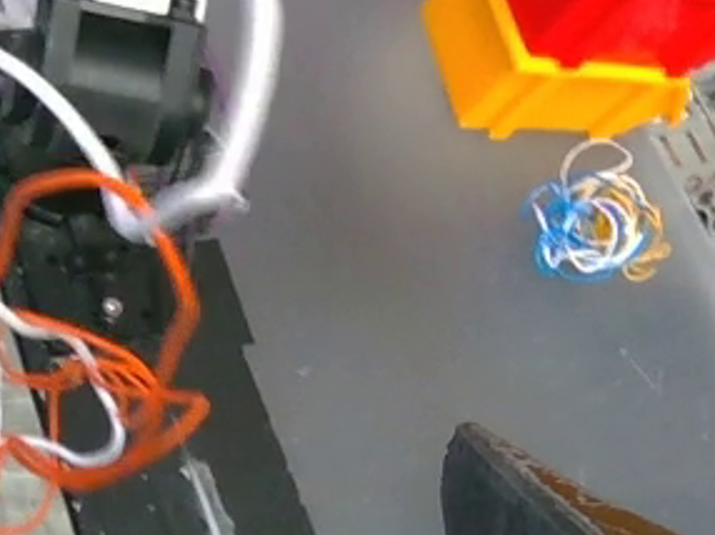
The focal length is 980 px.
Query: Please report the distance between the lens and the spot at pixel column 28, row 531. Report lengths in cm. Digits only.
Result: 43.4
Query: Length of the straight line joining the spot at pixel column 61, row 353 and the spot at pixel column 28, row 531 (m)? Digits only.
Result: 0.091
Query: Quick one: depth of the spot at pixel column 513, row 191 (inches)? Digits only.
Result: 26.7
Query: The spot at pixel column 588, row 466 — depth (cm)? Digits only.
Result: 59.9
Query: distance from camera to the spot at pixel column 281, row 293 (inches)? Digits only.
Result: 21.9
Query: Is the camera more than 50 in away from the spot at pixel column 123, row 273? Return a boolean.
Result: false
